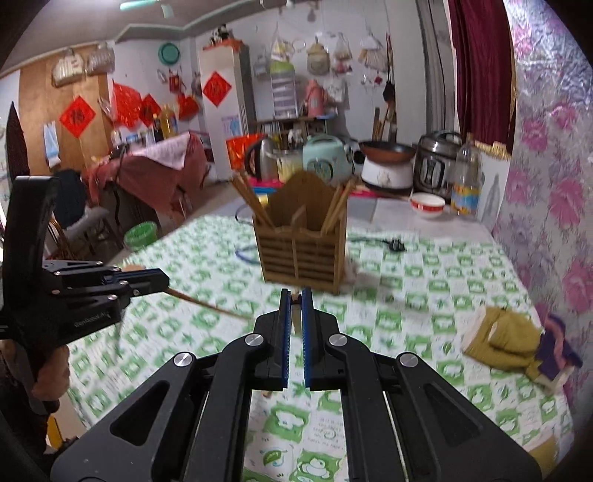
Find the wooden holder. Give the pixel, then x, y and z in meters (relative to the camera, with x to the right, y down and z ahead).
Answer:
[302, 245], at (0.009, 0.013, 0.363)

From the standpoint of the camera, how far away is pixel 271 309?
36.1cm

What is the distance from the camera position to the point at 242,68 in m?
2.03

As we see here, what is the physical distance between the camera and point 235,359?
0.07 metres

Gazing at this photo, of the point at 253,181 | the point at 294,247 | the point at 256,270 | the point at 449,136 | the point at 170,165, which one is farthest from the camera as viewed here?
the point at 170,165

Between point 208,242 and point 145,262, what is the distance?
18.7 cm

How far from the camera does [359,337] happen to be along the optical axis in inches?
11.36

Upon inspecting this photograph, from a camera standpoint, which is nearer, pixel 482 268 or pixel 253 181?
pixel 482 268

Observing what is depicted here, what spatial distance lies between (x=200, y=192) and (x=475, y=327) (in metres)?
2.79

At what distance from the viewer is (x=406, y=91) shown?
5.418ft

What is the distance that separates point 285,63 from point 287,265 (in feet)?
7.28

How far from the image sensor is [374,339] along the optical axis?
0.28 m

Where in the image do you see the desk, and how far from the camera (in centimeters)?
(445, 282), 36.7 centimeters

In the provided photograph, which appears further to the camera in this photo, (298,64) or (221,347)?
(298,64)

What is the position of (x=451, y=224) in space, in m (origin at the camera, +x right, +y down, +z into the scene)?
(0.494, -0.042, 0.609)

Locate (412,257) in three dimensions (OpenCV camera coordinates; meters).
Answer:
(0.255, 0.044, 0.457)

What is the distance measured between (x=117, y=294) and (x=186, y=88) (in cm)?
331.9

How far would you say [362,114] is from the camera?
6.893 feet

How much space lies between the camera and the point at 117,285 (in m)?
0.14
